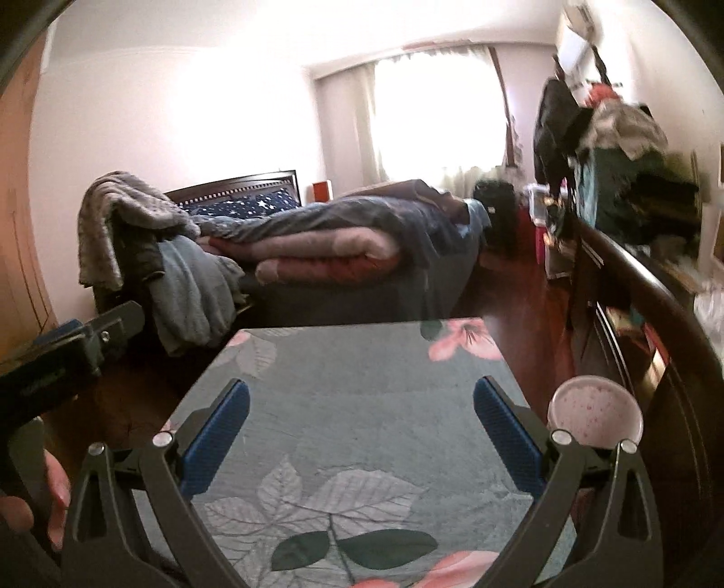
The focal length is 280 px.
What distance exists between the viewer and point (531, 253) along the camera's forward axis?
251.7cm

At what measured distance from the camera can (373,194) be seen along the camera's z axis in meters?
0.916

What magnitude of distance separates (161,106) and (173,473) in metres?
2.788

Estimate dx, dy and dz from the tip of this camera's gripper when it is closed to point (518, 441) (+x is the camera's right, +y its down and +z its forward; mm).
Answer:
(50, 10, -57)

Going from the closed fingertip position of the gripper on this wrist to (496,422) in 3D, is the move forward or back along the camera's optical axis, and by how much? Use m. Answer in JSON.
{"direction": "back", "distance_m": 0.039}

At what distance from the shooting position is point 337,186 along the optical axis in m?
3.600

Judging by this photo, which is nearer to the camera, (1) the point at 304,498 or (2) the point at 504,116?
(1) the point at 304,498

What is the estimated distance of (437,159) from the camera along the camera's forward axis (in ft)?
9.386

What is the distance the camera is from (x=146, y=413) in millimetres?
1048

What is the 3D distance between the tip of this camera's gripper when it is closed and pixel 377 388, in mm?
310

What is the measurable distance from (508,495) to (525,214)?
288.1 centimetres

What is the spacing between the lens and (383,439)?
12.89 inches

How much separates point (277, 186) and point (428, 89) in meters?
2.110

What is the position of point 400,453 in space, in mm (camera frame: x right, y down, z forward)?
(46, 188, 303)

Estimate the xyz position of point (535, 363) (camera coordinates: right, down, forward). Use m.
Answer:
(0.841, 0.308, 1.145)

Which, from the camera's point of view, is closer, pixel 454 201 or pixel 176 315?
pixel 176 315

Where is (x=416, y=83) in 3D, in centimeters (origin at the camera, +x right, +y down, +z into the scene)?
(62.6, -257.1, 251.2)

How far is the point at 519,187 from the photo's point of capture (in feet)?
8.364

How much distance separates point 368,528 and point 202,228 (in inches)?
57.86

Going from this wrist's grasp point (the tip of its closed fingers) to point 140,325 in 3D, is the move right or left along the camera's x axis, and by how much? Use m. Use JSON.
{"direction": "left", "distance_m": 0.132}

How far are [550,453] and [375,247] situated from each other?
695 mm

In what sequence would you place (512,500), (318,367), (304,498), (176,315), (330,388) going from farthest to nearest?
(176,315) → (318,367) → (330,388) → (304,498) → (512,500)

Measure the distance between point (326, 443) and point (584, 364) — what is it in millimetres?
1124

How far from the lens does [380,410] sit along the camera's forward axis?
37.7cm

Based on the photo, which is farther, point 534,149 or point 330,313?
point 534,149

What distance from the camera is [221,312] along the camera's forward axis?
0.831 metres

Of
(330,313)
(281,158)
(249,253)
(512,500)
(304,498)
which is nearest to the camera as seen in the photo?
(512,500)
